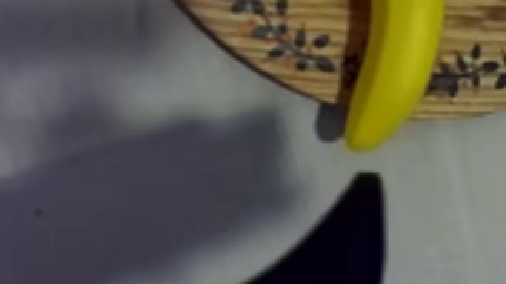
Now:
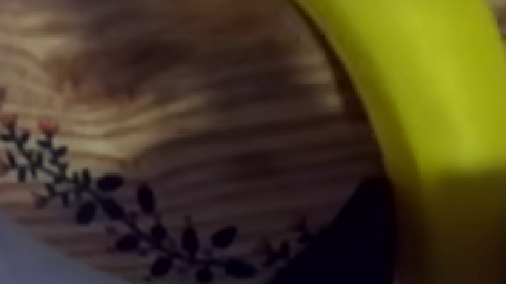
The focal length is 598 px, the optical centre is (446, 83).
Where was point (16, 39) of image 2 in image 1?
out of view
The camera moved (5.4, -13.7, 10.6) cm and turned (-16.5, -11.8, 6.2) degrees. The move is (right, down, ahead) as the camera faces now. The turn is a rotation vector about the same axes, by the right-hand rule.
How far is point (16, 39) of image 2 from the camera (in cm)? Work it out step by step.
Match in image 1: out of view, so can't triangulate
Depth ≈ 12.8 cm
